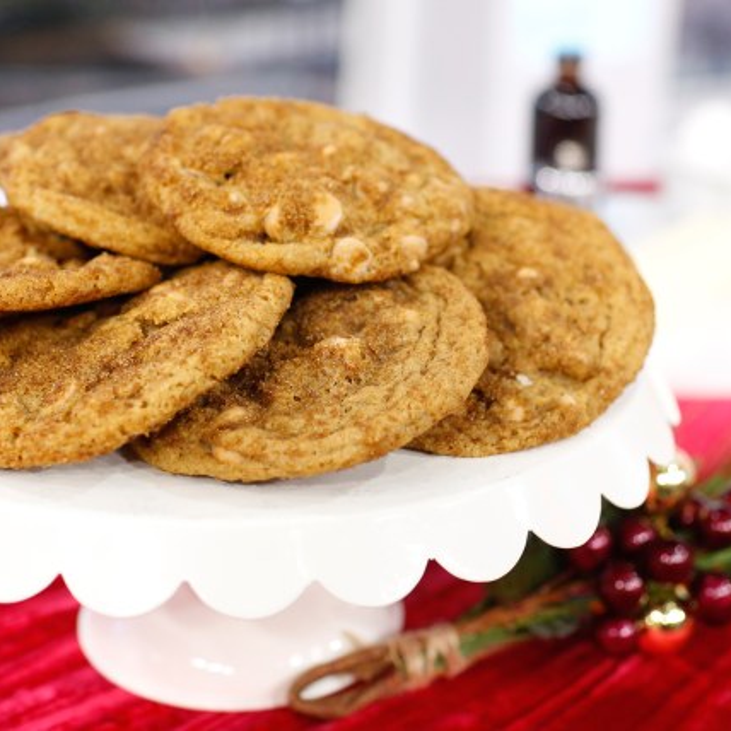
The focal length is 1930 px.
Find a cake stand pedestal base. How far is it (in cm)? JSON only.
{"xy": [226, 649], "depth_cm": 62.3}
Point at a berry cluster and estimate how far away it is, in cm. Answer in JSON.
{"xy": [670, 557], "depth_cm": 64.7}
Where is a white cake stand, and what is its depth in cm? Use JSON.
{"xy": [180, 533], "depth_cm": 51.7}
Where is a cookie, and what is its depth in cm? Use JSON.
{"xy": [106, 368], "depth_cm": 54.3}
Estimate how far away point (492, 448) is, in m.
0.555
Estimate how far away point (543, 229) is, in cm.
62.6
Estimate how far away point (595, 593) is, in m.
0.661
